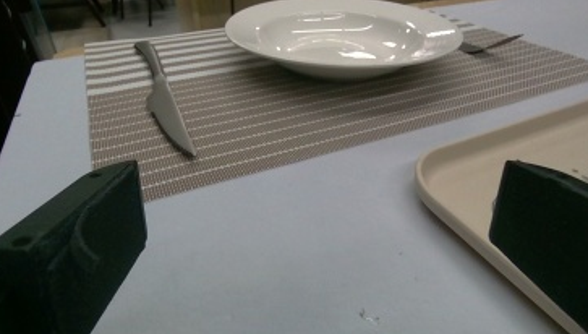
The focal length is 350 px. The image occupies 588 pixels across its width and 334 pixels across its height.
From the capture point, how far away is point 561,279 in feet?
0.256

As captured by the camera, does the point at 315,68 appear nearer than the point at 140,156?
No

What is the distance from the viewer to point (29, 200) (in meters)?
0.181

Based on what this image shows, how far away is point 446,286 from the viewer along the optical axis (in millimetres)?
149

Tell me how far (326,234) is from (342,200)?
2.7 centimetres

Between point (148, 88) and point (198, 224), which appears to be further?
point (148, 88)

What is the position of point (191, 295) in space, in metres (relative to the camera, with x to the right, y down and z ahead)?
(-0.042, 0.053, 0.142)

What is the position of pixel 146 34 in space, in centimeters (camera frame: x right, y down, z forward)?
(-109.4, -98.0, 255.6)

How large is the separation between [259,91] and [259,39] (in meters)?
0.064

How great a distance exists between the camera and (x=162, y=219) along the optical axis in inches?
6.87

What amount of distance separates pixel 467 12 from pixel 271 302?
1.717ft

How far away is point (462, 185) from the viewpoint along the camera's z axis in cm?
19.6

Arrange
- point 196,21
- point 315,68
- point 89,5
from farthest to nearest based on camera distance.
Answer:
point 89,5 → point 196,21 → point 315,68

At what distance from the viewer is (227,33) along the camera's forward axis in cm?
30.1

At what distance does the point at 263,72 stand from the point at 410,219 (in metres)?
0.203

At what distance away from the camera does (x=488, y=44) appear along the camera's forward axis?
1.307ft

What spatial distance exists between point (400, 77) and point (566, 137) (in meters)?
0.132

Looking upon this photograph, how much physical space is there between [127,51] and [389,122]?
28.6 centimetres

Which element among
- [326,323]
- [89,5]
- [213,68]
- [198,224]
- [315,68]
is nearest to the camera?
[326,323]

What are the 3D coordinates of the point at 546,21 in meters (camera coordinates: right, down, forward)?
(0.329, -0.189, 0.468)

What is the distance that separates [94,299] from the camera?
6.6 centimetres

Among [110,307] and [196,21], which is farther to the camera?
[196,21]

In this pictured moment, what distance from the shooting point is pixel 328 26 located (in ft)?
1.274
